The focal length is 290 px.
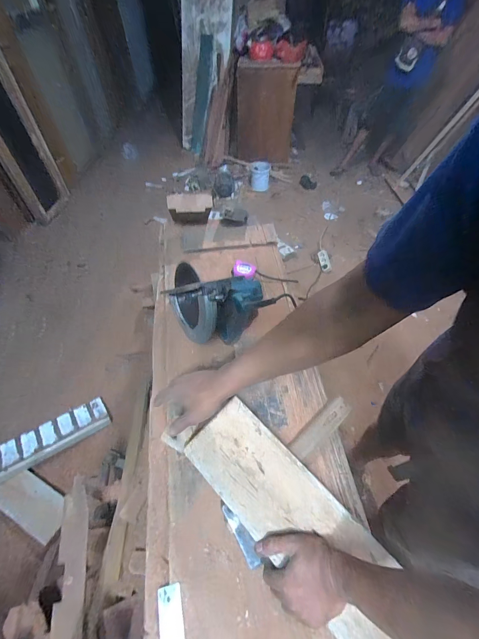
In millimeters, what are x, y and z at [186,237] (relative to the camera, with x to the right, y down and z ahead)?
(-191, -292, 1047)

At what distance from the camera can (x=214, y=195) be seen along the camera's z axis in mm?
2546

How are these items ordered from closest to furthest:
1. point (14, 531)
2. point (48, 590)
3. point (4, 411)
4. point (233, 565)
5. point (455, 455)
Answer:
point (455, 455)
point (233, 565)
point (48, 590)
point (14, 531)
point (4, 411)

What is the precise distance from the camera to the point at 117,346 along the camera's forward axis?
1.703 meters

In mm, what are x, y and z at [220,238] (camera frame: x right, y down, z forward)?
(-67, -281, 1011)

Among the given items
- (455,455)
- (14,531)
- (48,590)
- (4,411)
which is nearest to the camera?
(455,455)

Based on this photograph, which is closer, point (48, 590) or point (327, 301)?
point (327, 301)

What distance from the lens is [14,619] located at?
0.680m

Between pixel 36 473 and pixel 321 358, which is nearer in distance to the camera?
pixel 321 358

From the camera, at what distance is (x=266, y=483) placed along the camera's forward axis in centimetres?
51.9

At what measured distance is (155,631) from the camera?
47.5 cm

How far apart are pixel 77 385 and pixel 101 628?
3.867 ft

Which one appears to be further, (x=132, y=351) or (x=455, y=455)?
(x=132, y=351)

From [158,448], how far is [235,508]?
23.1 centimetres

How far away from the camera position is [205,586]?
0.496 m

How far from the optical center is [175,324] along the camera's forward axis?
0.805 m

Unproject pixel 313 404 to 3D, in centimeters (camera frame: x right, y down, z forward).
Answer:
(17.3, 19.9, 68.6)

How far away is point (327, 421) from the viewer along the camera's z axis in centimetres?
62.4

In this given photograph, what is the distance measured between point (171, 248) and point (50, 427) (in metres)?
1.048

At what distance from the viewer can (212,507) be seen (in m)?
0.562

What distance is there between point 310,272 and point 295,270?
0.341ft

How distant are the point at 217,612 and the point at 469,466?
17.91 inches

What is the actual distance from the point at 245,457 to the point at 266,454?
40mm
